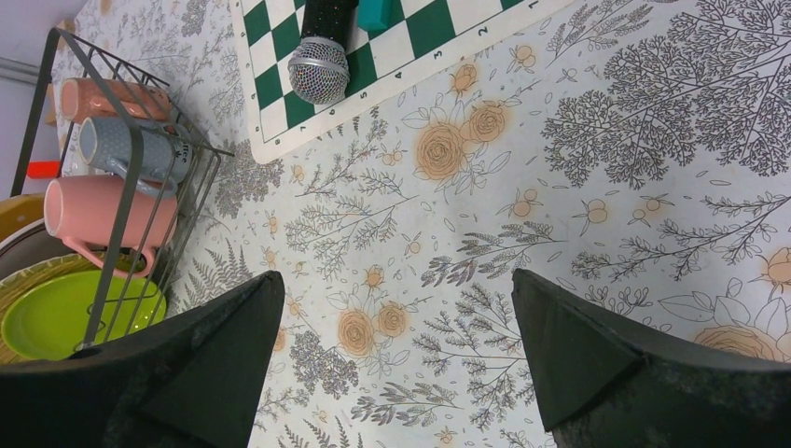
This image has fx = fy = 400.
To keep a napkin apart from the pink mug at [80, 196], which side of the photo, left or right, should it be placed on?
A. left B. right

B. right

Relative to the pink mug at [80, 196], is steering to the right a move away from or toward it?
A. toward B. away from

B. away from

